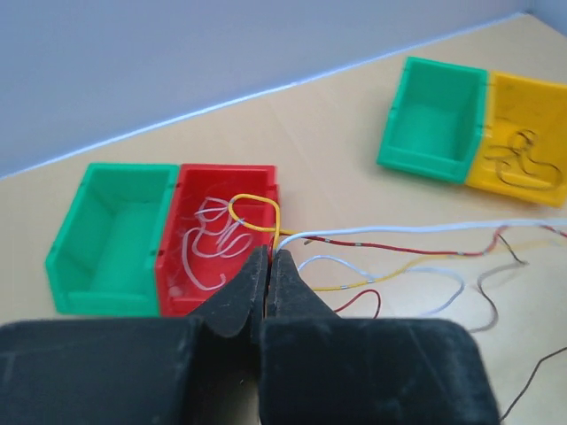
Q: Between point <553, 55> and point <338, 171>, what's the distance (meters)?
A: Around 0.496 m
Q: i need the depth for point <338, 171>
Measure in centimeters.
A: Around 51.6 cm
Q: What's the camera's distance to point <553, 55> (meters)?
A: Around 0.640 m
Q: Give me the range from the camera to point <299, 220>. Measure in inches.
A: Around 18.7 in
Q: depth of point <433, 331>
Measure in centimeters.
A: Around 3.3 cm
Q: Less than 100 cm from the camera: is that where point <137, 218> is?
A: Yes
